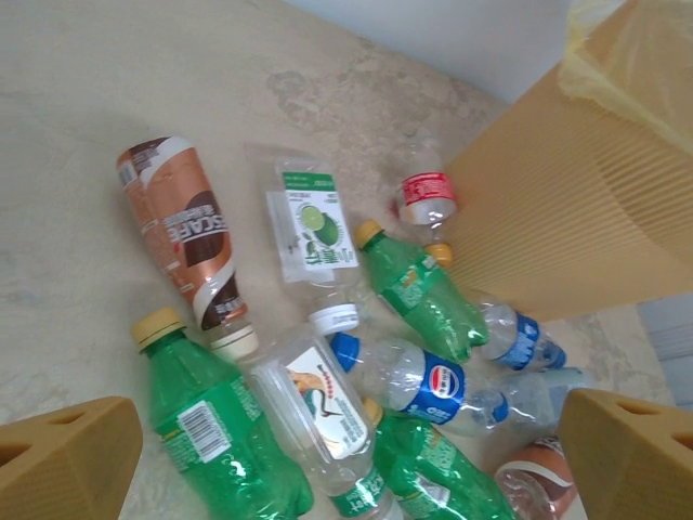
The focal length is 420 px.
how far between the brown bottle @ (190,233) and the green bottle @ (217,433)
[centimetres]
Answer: approx 12.9 cm
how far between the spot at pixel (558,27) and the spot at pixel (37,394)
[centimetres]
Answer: approx 75.3 cm
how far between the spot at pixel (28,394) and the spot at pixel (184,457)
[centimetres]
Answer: approx 10.4 cm
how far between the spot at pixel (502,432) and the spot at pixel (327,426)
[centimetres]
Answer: approx 24.7 cm
